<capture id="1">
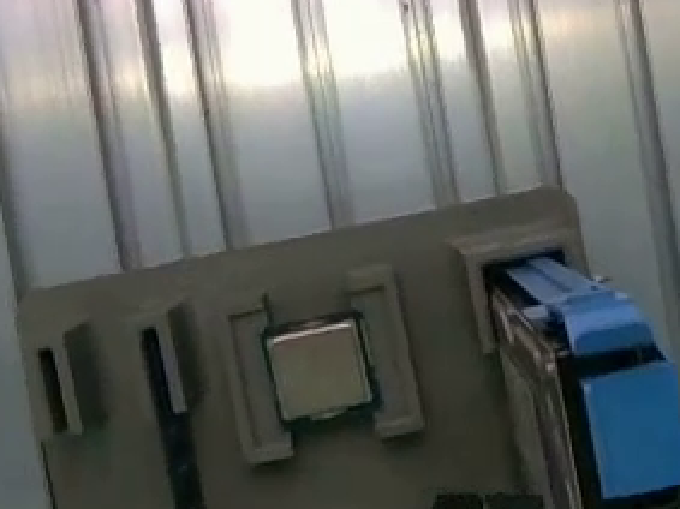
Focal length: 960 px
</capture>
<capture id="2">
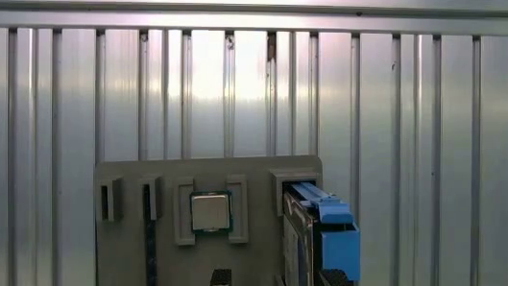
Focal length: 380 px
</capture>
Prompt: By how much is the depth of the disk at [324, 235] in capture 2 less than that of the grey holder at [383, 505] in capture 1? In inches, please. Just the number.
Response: 5.9

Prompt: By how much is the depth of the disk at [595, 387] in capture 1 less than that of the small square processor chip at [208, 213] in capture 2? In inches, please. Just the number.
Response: 5.4

